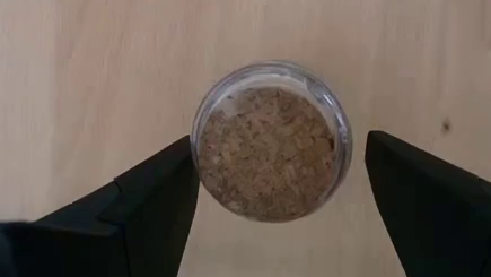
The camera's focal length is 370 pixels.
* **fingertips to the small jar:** 0.03 metres
